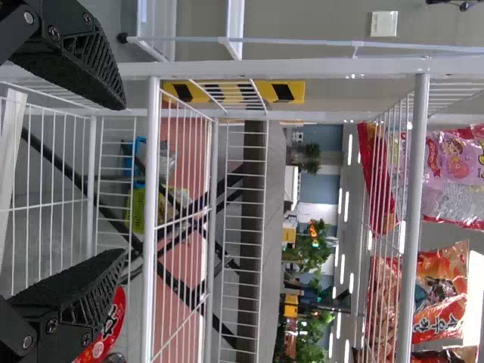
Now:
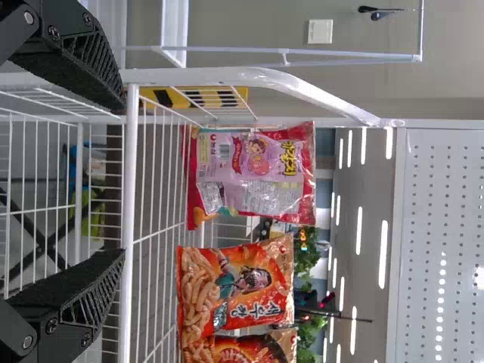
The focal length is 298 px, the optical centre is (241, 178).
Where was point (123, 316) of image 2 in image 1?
[142, 304]
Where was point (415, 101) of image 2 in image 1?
hidden
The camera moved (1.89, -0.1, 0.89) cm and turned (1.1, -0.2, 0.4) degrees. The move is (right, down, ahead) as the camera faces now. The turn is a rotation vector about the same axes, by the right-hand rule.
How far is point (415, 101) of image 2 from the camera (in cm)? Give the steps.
Same point in image 1: hidden, so can't triangulate
Depth by eye ≈ 140.3 cm
